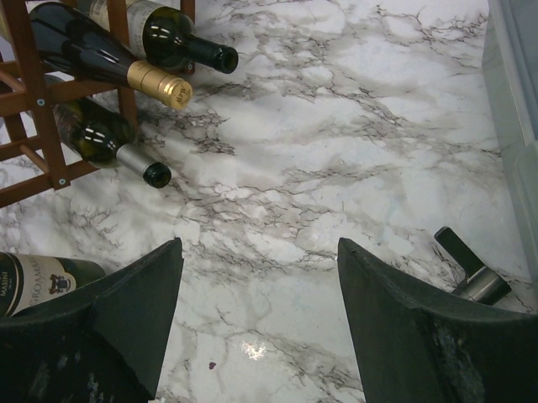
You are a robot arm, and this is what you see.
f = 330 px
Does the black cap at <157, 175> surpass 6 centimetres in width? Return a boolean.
False
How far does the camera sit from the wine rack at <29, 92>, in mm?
348 millimetres
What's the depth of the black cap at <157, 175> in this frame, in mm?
363 millimetres
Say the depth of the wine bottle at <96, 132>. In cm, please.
39.4 centimetres
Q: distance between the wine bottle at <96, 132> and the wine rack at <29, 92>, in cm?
7.4 centimetres
